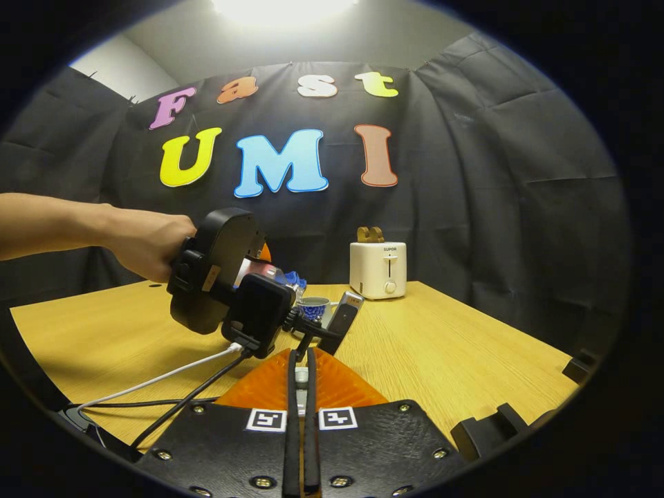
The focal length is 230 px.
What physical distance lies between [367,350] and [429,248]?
2.006ft

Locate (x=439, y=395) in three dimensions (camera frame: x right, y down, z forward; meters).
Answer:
(0.121, 0.169, 0.160)

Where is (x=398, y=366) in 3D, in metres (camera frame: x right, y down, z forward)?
(0.090, 0.166, 0.234)

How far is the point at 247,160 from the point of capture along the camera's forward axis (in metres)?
0.75

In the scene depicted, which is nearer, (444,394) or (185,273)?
(185,273)

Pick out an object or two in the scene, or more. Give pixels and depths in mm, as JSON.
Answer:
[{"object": "toaster", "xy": [378, 270], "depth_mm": 548}, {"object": "bench", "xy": [443, 353], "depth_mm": 253}, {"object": "cup", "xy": [313, 308], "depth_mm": 332}]

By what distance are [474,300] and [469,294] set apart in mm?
34

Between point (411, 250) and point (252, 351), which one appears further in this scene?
point (411, 250)

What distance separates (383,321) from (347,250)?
1.332ft

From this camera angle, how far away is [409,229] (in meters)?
0.80

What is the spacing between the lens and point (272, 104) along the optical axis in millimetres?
772

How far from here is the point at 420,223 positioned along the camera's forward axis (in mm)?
795

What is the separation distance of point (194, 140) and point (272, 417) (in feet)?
3.55

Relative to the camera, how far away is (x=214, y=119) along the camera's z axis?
29.52 inches

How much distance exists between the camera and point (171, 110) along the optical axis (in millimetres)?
716

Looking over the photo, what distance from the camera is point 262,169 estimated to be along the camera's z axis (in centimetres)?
75.1

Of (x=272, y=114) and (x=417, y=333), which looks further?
(x=272, y=114)

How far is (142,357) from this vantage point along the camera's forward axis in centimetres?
18.2
